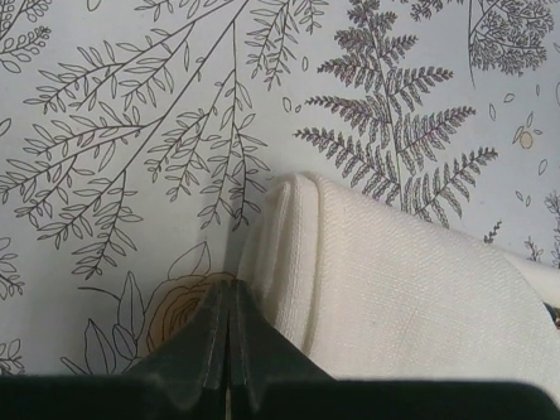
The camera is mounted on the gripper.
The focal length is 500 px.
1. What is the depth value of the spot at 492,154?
21.1 cm.
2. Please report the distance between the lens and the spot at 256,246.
15.0 cm.
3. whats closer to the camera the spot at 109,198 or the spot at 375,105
The spot at 109,198.
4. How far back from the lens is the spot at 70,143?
13.7 cm.
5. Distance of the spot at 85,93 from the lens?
14.0 cm.
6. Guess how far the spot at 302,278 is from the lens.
13.8 cm.
